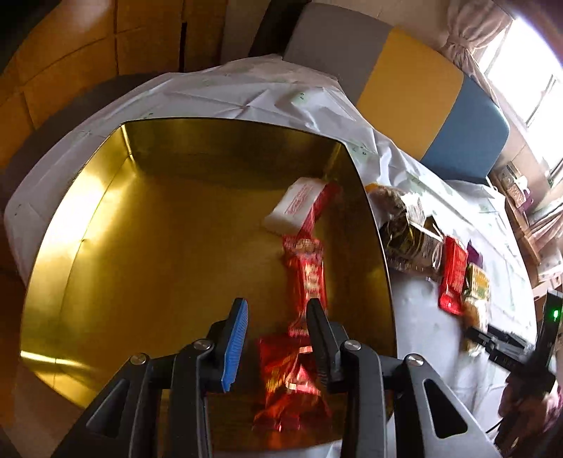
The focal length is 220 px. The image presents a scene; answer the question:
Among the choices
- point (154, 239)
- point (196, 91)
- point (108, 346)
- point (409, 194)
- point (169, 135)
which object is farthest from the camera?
point (196, 91)

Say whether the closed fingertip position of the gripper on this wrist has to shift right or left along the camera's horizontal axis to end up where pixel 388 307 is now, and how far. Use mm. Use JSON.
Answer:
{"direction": "right", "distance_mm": 77}

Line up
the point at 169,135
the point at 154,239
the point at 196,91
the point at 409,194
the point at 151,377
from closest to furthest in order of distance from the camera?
1. the point at 151,377
2. the point at 154,239
3. the point at 169,135
4. the point at 409,194
5. the point at 196,91

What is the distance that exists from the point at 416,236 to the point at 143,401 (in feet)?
0.819

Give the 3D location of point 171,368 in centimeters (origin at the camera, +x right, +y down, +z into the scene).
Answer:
(-4.0, 4.7, 6.7)

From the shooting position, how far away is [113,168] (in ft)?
0.632

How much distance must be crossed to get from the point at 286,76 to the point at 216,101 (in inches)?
11.85

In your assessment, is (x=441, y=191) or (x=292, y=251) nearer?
(x=292, y=251)

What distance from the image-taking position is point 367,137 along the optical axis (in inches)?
13.59

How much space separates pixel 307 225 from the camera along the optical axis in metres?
0.186

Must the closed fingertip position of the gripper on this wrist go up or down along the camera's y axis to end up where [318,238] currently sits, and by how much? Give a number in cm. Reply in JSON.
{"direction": "up", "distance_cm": 4.2}

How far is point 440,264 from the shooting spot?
0.208m

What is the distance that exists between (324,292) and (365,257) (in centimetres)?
4.7

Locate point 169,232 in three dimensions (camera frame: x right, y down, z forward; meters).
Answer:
(-0.098, -0.012, 0.182)

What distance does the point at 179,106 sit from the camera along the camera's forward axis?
0.293 m

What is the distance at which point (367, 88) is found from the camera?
65.3 cm

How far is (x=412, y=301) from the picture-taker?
198 millimetres

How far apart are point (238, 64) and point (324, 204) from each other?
24.67 inches

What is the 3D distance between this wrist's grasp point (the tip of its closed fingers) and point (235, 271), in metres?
0.059

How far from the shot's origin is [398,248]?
20.5 cm

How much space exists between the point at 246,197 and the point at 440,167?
991 mm

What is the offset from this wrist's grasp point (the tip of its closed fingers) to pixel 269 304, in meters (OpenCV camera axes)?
(-0.005, 0.011, 0.037)

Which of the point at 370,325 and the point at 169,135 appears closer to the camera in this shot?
the point at 370,325

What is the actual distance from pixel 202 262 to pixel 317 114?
13.43 inches

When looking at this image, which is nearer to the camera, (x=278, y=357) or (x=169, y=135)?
(x=278, y=357)

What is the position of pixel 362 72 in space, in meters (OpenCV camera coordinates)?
(0.346, -0.700, 0.609)

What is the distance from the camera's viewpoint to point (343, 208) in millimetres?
218
